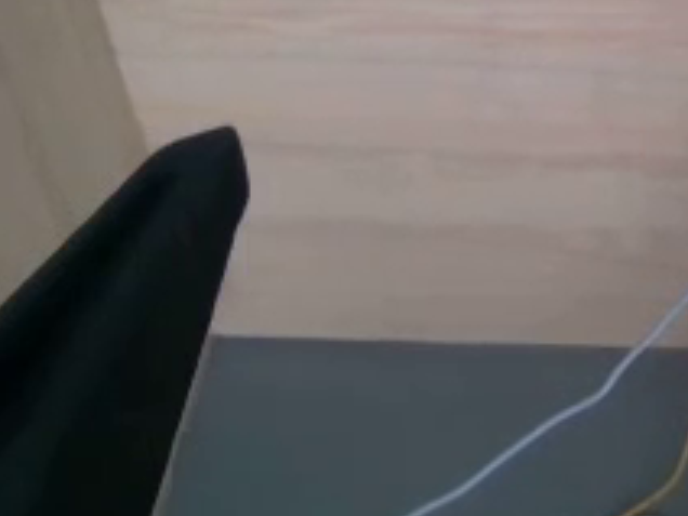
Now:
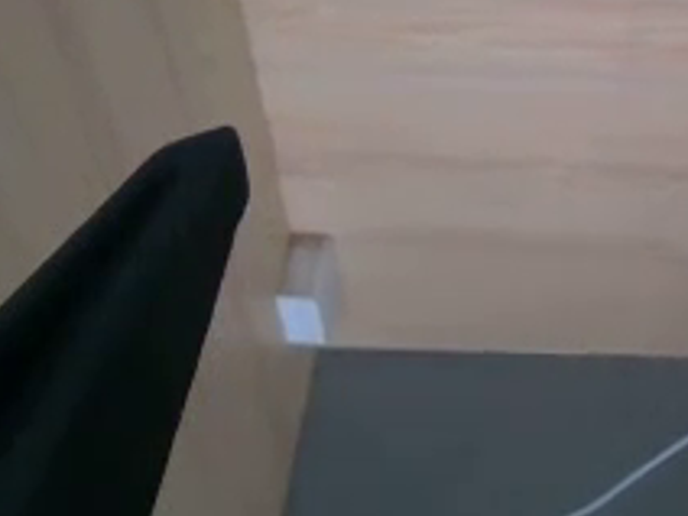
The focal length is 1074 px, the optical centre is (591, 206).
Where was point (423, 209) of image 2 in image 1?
[296, 194]
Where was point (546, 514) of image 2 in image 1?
[427, 499]
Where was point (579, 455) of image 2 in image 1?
[463, 442]
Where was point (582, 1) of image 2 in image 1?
out of view
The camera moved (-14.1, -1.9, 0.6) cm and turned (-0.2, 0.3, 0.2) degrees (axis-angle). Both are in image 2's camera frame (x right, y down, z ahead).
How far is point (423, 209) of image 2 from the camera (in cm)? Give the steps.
Same point in image 1: (296, 194)
Lens distortion: small
With the camera's turn undone = (296, 194) rotated by (0.2, -0.3, -0.2) degrees = (290, 191)
Disparity in x = 290 - 423 = -133 px
Pixels from centre = 290 - 591 = -301 px
Depth = (focal length * move right - pixels from centre * move ahead) / disparity = (1074 * (-14.1) - (-301) * 0.6) / (-133) = (-15143.4 - (-180.6)) / (-133) = -14962.8 / (-133) = 112.5 cm
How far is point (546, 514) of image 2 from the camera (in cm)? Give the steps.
Same point in image 1: (427, 499)
Lens distortion: small
With the camera's turn undone = (427, 499) rotated by (0.2, -0.3, -0.2) degrees = (422, 496)
Disparity in x = 422 - 546 = -124 px
Pixels from centre = 422 - 591 = -169 px
Depth = (focal length * move right - pixels from centre * move ahead) / disparity = (1074 * (-14.1) - (-169) * 0.6) / (-124) = (-15143.4 - (-101.4)) / (-124) = -15042 / (-124) = 121.3 cm
